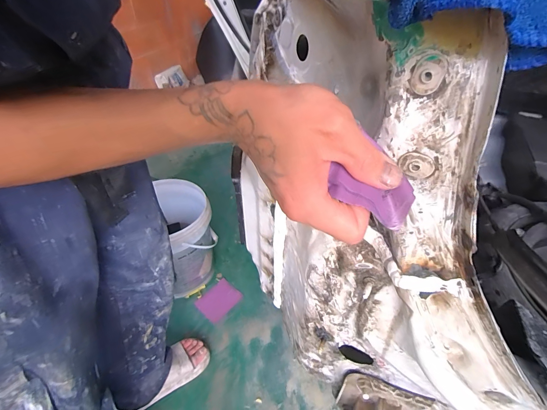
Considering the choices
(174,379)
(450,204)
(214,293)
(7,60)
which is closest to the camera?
(7,60)

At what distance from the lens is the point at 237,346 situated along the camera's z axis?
940 millimetres

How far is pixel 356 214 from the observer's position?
18.7cm

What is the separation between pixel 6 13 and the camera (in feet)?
0.453

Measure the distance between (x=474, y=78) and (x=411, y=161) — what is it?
0.184 ft

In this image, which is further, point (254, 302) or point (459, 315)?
point (254, 302)

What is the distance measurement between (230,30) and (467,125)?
5.598 ft

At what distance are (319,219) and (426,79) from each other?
10.2 centimetres

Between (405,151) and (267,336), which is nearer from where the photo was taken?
(405,151)

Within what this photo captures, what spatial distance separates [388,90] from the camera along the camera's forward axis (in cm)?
17.8

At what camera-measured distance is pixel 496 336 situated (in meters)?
0.202

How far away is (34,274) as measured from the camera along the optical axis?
0.365 meters

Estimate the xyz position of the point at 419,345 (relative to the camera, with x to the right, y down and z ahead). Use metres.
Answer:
(0.129, 0.123, 0.249)

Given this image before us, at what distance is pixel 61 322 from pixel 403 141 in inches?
18.32

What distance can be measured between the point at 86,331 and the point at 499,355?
525 mm

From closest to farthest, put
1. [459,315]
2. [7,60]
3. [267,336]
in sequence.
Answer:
[7,60] < [459,315] < [267,336]

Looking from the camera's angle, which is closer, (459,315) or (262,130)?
(262,130)

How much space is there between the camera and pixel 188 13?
93.51 inches

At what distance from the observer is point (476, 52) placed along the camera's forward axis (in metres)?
0.147

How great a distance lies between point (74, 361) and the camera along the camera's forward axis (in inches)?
16.80

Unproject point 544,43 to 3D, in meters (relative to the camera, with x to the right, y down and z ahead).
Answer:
(0.123, -0.074, 0.122)

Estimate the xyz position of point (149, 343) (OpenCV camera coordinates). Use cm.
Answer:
(-29.6, 33.2, 70.9)

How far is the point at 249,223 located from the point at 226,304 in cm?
68.9
